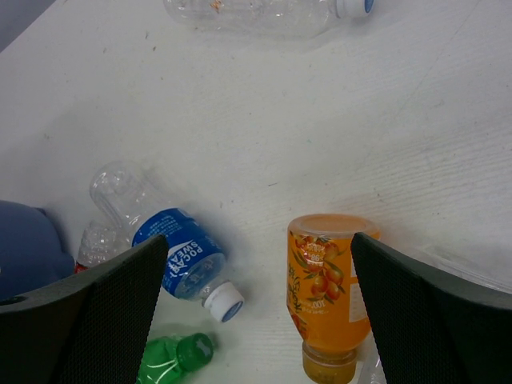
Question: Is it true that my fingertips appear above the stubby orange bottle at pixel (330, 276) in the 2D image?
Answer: Yes.

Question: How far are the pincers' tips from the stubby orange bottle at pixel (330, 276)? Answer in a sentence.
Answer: The straight-line distance between the gripper tips and the stubby orange bottle at pixel (330, 276) is 2.8 in.

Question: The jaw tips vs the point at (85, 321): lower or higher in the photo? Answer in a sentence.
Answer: The jaw tips are higher in the photo.

